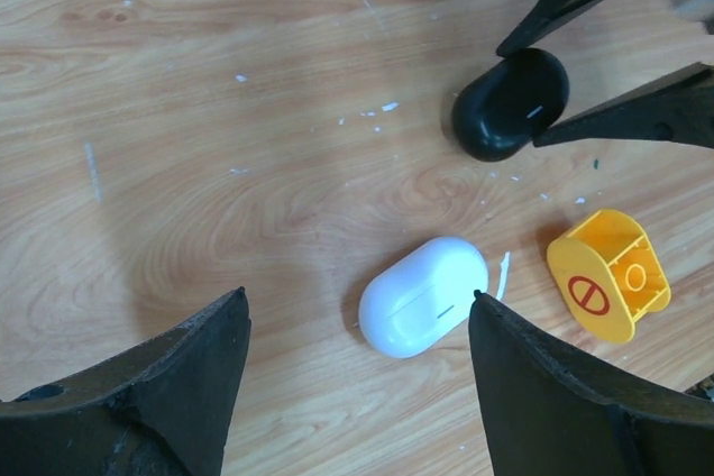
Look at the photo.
(1) how wide would u say the glossy black oval pod at pixel (511, 103) is
Solution: 0.037 m
(2) Jaw opening for the white charging case at pixel (419, 296)?
Solution: 0.038 m
(3) Estimate the actual length of the white charging case at pixel (419, 296).
Solution: 0.065 m
(4) Report the longest visible dimension of the glossy black oval pod at pixel (511, 103).
Solution: 0.061 m
